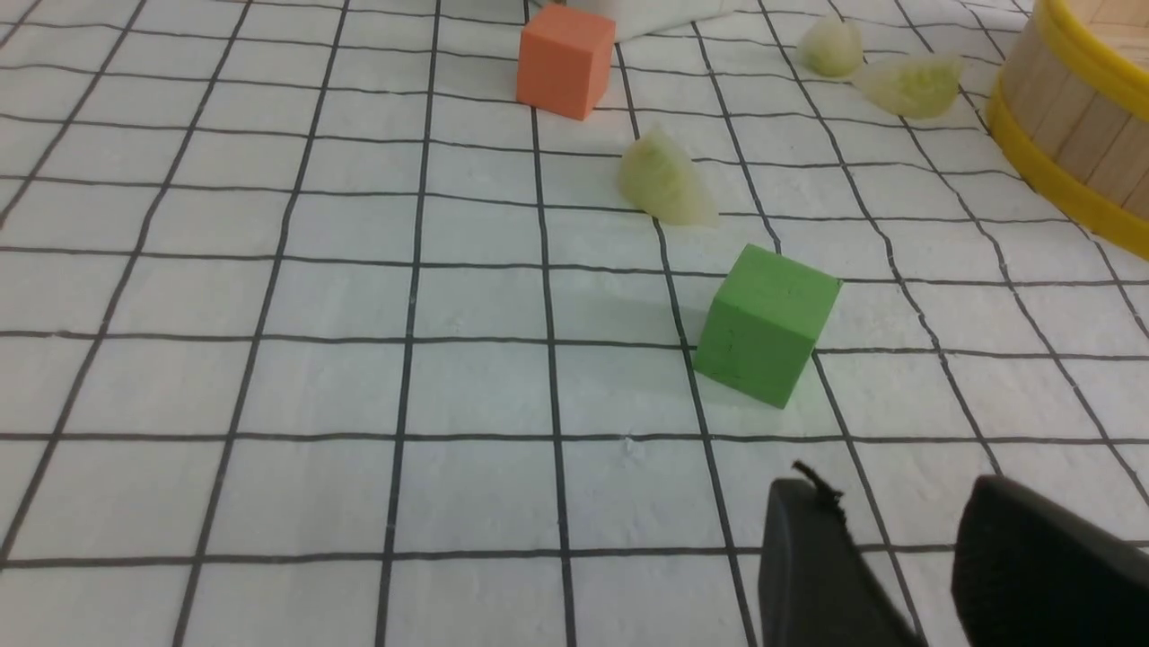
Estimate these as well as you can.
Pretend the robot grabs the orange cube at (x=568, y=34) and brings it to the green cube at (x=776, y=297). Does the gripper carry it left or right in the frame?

Right

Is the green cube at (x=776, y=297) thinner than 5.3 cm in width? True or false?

True

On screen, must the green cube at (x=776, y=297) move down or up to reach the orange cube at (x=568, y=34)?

Up

